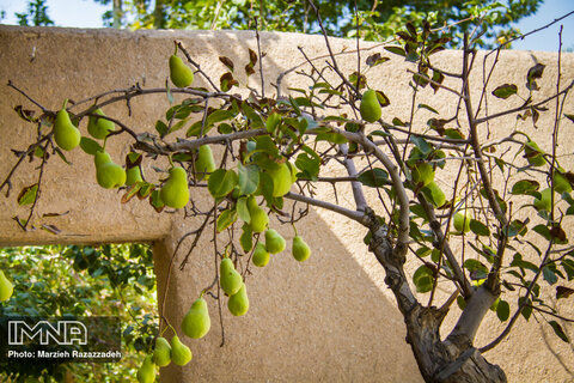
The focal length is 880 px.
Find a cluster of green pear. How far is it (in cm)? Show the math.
Position in the image: (233, 287)
Edge pixels: (224, 257), (242, 314)
Span in pixels = √((242 - 224)² + (314 - 257)²) = 60 px
Actual span ≈ 13.7 cm
Depth = focal length × actual span / span in pixels = 880 × 13.7 / 60 = 200.9 cm
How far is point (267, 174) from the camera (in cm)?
182.6
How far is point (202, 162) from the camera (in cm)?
199.0
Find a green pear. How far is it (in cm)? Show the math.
Position in the image: (66, 131)
Edge pixels: (63, 103), (69, 150)
Span in pixels = √((69 - 63)² + (150 - 103)²) = 47 px
Actual span ≈ 10.0 cm
Depth = focal length × actual span / span in pixels = 880 × 10.0 / 47 = 187.2 cm
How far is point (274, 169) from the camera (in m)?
1.827
